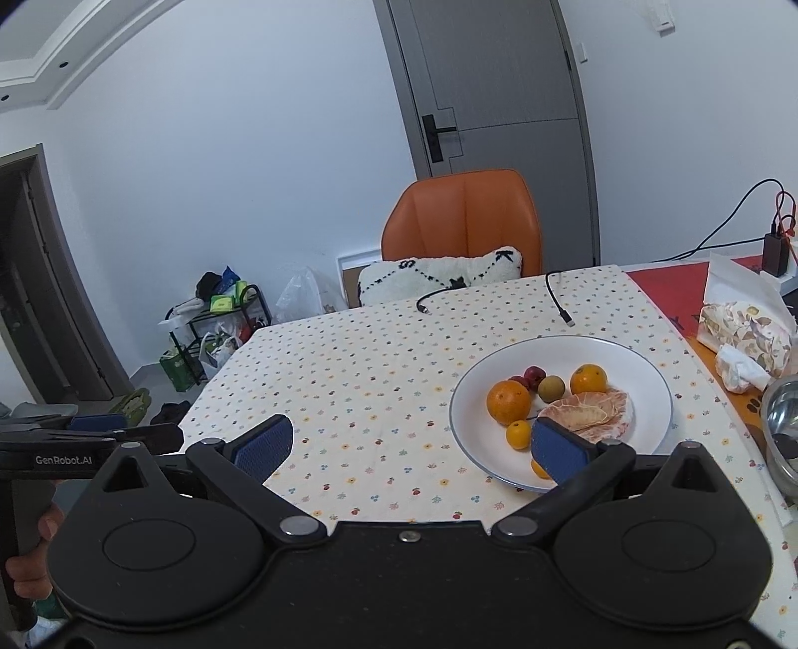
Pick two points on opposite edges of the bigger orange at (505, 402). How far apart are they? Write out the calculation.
True span: about 4.3 cm
Edge pixels: (487, 409), (530, 394)
Span in pixels = sqrt((530 - 487)^2 + (409 - 394)^2) = 46 px
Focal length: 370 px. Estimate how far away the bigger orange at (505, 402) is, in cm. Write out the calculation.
Distance from the camera = focal length * true span / span in pixels = 370 * 4.3 / 46 = 34.6 cm
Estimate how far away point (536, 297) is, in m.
0.576
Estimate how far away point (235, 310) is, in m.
1.878
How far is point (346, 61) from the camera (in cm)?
144.3
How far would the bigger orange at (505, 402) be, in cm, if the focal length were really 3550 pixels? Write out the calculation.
Distance from the camera = focal length * true span / span in pixels = 3550 * 4.3 / 46 = 331.8 cm
